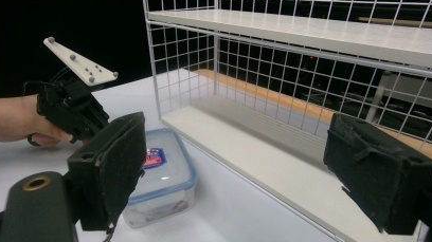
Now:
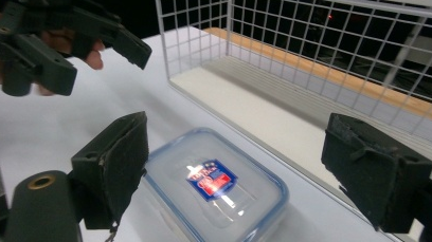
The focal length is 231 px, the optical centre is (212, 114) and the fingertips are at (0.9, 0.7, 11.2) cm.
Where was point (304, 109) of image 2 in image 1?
[286, 142]
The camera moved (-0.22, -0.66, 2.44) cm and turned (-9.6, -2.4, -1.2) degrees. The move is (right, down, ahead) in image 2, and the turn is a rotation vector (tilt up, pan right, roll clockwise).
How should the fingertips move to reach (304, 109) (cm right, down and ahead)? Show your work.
Same point in image 1: (286, 142)
Lens distortion: small
Corrected for the turn = (286, 142) rotated by (9.6, 2.4, 1.2) degrees = (296, 105)
Parallax in x = 296 - 304 = -8 px, too small to triangulate
Depth: about 34.7 cm
Right of the camera = (x - centre x) * depth / focal length = (304 - 212) * 34.7 / 231 = 13.8 cm
Down from the camera = (y - centre y) * depth / focal length = (109 - 114) * 34.7 / 231 = -0.8 cm
Offset = (right, down, depth) - fingertips = (13.8, -0.8, 34.7) - (0.9, 0.7, 11.2) = (12.9, -1.5, 23.5) cm
Between the fingers? no
